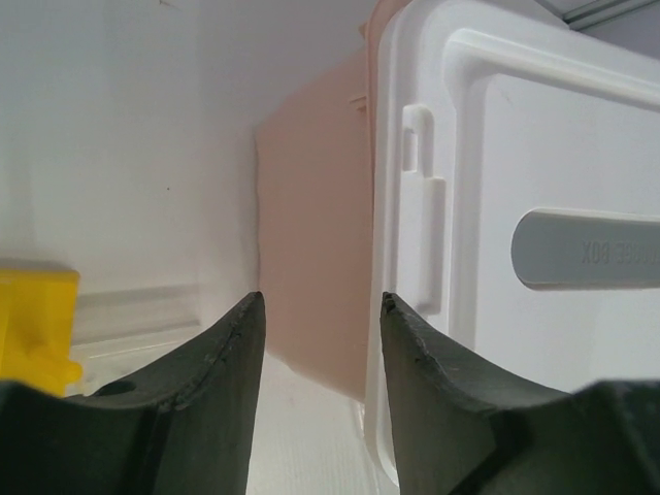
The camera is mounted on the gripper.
Depth difference? the surface at (x=322, y=473) vs. the surface at (x=202, y=281). Reply in plain English.

I'd say 5.9 cm.

Depth difference? the surface at (x=99, y=92) vs. the surface at (x=229, y=442). Reply in plain English.

I'd say 15.5 cm.

Depth difference? the surface at (x=269, y=126) vs. the surface at (x=398, y=249). Reply in plain English.

I'd say 13.2 cm.

How long would a straight line from the surface at (x=398, y=249) to the surface at (x=322, y=473) be? Reply in plain English.

Around 25.2 cm, point to point.

Guess how far the surface at (x=654, y=76) is from the lens. Reply in plain English.

About 23.2 cm from the camera.

